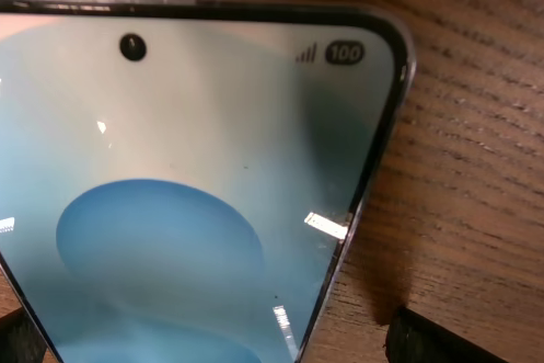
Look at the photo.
Query: Where does the phone sit relative to the end effector, in its frame, along all three axes, in inches?
Result: left: 0.4, up: 2.2, back: 0.5
